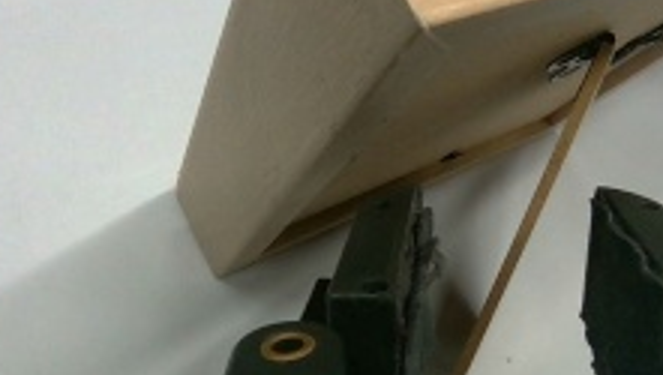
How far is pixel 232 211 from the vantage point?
0.453 ft

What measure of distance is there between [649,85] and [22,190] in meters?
0.208

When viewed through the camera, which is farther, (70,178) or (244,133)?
(70,178)

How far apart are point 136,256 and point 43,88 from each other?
0.207 feet

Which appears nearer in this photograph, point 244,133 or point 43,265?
point 244,133

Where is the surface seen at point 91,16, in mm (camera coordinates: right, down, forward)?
(-73, -53, 221)

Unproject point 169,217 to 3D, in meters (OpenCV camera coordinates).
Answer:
(-0.040, 0.008, 0.177)

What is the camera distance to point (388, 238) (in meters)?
0.091

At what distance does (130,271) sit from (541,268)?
10.7 cm

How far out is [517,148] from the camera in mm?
204

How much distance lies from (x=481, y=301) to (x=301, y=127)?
0.338ft

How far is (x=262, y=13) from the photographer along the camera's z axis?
79 mm

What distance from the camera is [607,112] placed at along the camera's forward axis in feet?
0.727

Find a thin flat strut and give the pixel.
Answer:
(517, 253)

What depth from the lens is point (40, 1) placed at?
222 millimetres

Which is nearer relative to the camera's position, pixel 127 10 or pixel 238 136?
pixel 238 136

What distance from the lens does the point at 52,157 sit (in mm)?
185

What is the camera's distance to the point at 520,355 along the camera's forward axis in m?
0.159
